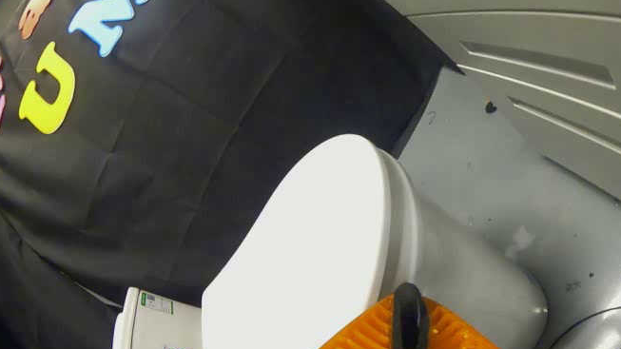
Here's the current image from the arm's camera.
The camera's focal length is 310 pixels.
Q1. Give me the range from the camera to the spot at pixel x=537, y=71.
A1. 22.0 centimetres from the camera.

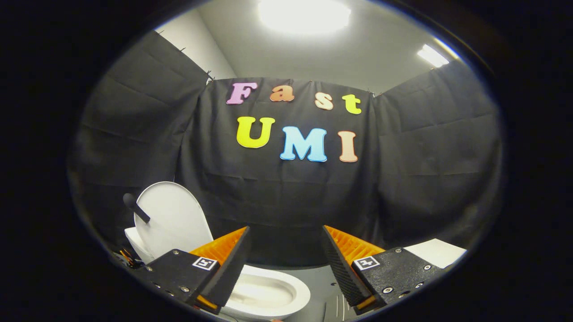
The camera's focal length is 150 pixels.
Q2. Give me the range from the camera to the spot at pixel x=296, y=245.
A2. 101.3 centimetres from the camera.

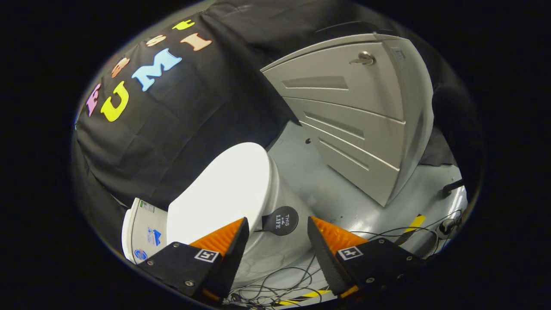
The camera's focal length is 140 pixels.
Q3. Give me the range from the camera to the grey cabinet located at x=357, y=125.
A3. 22.9 centimetres from the camera.

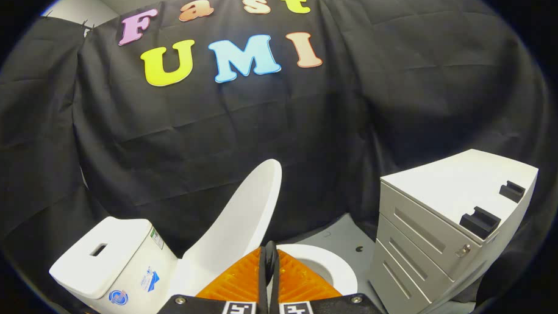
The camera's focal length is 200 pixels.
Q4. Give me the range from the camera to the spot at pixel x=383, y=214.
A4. 53.5 centimetres from the camera.

